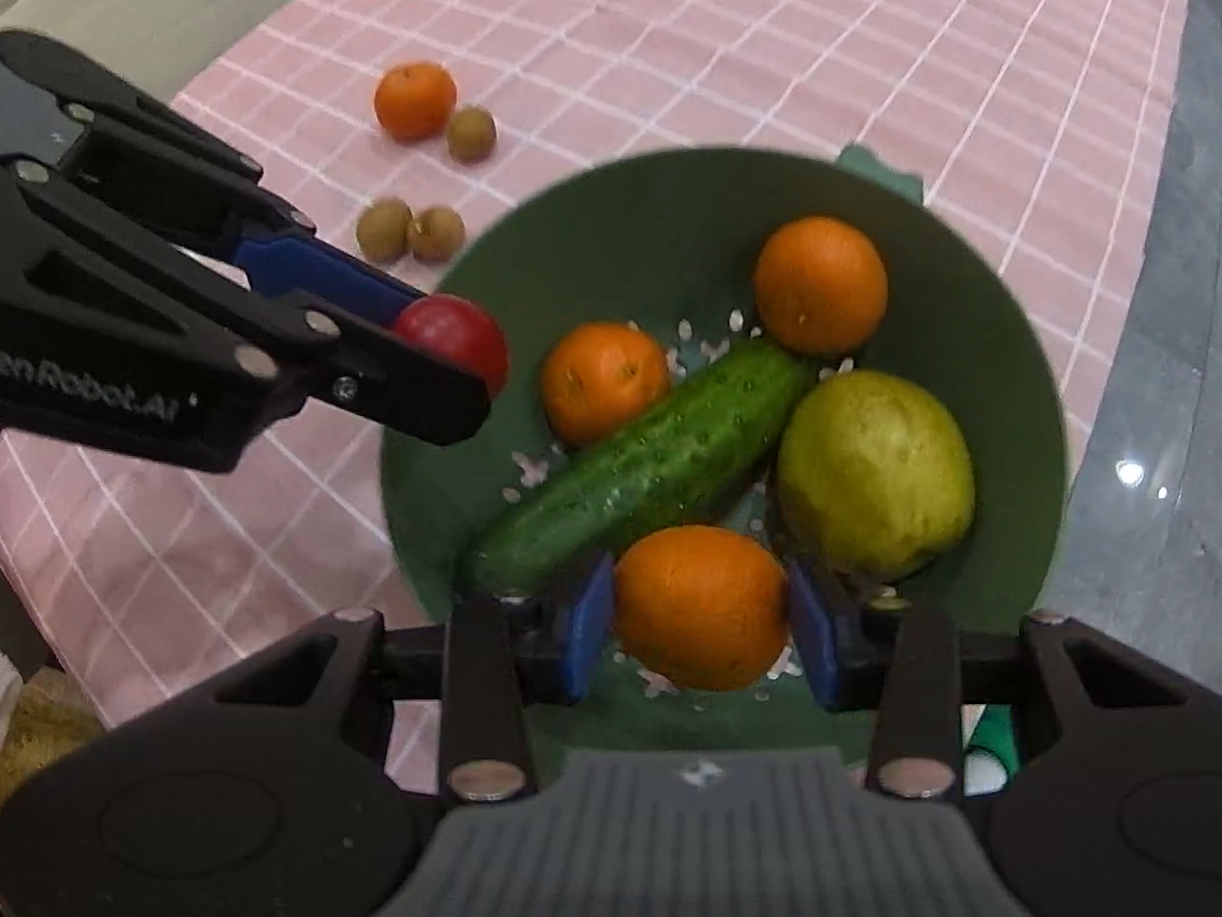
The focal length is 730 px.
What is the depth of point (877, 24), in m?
0.41
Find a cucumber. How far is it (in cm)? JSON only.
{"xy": [647, 464], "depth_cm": 20.8}
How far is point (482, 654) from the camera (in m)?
0.08
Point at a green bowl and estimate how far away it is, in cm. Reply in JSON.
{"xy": [1028, 362], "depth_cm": 20.9}
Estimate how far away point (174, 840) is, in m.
0.04
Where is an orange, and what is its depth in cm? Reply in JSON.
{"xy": [702, 607], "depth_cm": 13.8}
